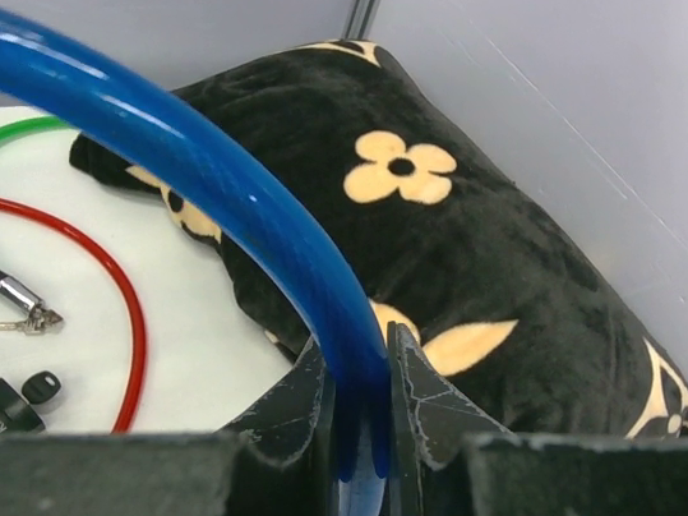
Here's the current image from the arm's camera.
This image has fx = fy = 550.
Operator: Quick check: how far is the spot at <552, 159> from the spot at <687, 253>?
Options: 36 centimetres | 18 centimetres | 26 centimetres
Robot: 18 centimetres
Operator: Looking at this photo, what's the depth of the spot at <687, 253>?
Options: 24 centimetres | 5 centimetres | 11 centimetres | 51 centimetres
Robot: 51 centimetres
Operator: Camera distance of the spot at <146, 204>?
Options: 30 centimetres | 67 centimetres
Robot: 67 centimetres
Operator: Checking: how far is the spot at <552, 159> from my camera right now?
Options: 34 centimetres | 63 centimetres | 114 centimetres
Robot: 63 centimetres
